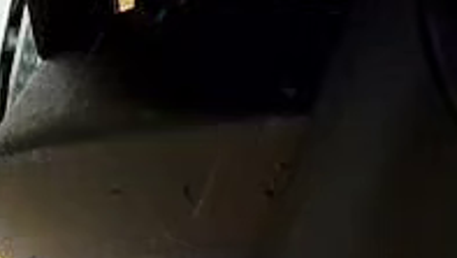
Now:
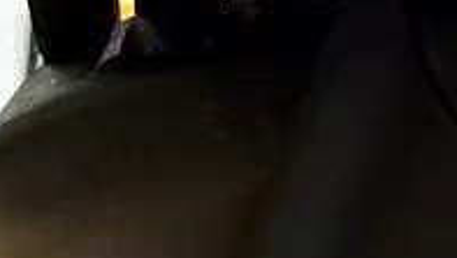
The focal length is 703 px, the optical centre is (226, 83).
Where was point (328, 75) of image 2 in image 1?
on the gripper
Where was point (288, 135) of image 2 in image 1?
on the gripper
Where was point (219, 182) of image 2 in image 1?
moved
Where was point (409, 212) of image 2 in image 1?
on the gripper
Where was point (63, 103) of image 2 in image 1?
on the gripper
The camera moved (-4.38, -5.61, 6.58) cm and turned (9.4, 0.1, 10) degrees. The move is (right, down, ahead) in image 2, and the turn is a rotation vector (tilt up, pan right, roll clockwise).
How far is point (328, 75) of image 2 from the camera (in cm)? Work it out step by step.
Same point in image 1: it moves with the camera, so can't triangulate
Estimated depth ≈ 6.8 cm
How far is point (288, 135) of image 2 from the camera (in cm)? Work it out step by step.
Same point in image 1: it moves with the camera, so can't triangulate
Estimated depth ≈ 7.8 cm
